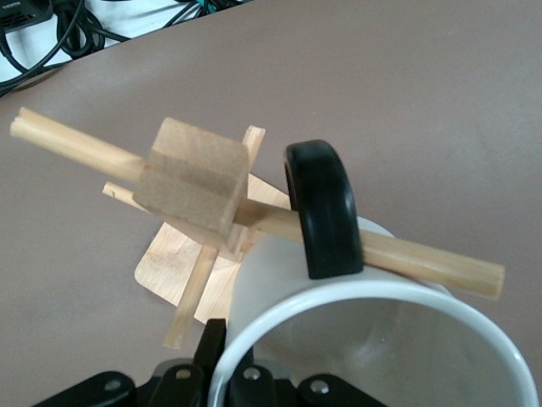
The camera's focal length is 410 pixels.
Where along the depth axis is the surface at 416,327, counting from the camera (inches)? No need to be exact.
7 inches

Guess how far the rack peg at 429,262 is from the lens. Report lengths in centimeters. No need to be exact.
13 centimeters

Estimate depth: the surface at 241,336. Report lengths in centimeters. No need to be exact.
12 centimeters

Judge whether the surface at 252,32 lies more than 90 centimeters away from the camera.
No

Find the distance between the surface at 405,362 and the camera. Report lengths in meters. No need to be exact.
0.19 meters

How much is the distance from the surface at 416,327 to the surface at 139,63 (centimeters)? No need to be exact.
41 centimeters

